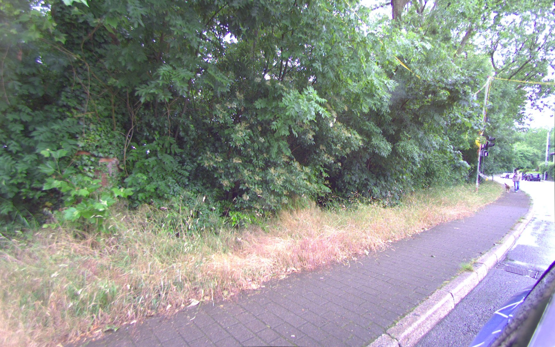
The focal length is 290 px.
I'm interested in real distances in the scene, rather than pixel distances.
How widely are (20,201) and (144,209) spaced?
4.92 feet

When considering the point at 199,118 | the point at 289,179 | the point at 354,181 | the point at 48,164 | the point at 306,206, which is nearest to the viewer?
the point at 48,164

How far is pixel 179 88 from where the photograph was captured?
368cm

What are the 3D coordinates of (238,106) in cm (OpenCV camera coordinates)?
(-54, -94, 439)

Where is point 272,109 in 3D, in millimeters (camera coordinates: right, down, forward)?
(-26, -896, 4428)

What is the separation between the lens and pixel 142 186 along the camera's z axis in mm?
4145

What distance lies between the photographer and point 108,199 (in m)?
3.90

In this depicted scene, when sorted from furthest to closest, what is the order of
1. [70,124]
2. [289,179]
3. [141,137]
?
[289,179], [141,137], [70,124]

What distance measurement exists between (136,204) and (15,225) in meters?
1.32

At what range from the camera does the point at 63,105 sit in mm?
3796

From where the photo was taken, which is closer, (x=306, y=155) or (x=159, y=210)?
(x=159, y=210)

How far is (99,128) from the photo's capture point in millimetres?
3954

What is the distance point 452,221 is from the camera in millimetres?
7849

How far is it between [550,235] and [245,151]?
297 inches

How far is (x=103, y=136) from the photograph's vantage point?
402 cm

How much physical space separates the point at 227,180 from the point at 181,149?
0.88 metres

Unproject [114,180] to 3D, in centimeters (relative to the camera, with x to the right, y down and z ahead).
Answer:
(-228, 14, 411)

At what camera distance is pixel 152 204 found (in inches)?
171

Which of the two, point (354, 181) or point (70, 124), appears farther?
point (354, 181)

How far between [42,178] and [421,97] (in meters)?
7.64

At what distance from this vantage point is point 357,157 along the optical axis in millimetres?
8576

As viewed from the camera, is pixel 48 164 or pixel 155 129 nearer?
pixel 48 164

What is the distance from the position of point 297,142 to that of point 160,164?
2.95 metres
